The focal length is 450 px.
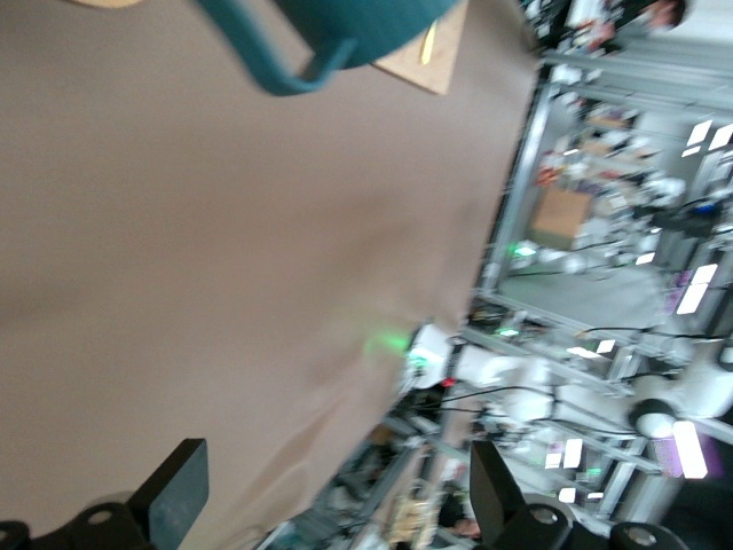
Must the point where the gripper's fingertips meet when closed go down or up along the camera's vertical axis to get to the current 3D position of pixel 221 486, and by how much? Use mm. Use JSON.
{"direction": "down", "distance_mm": 244}

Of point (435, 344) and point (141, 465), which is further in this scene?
point (435, 344)

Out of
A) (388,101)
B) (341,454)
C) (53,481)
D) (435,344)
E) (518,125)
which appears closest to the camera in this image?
(53,481)

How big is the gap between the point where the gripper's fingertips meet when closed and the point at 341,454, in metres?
1.021

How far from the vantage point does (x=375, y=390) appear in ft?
3.873

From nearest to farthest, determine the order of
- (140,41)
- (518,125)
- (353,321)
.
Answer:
1. (140,41)
2. (353,321)
3. (518,125)

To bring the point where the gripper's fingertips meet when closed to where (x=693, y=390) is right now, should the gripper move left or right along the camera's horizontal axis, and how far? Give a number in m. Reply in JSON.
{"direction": "right", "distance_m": 0.747}

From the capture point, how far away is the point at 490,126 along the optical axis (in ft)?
4.366

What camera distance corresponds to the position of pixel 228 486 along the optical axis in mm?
671

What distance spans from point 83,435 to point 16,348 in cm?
12.2

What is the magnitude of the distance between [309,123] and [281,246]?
0.532 feet

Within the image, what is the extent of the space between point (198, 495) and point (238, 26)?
0.148 metres

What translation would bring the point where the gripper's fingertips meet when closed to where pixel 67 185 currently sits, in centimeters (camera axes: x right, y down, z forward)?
(-21.3, -13.2, 16.0)

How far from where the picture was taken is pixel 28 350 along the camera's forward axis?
33.9cm

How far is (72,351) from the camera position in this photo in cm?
37.2

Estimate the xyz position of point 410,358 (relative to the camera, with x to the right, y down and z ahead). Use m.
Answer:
(0.122, 0.235, 1.340)

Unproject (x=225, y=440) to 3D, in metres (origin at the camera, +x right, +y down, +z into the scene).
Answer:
(-0.204, 0.227, 0.623)

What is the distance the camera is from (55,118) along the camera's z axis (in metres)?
0.303

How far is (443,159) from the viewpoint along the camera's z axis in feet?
3.475

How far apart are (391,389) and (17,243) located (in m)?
1.114

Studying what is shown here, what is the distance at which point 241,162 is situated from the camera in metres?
0.472

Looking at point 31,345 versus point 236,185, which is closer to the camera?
point 31,345

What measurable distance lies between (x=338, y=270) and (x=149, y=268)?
380 millimetres

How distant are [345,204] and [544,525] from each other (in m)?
0.635

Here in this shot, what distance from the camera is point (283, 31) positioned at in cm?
46.4

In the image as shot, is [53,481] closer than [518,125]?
Yes

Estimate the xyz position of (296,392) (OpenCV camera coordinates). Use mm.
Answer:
(-129, 195, 771)
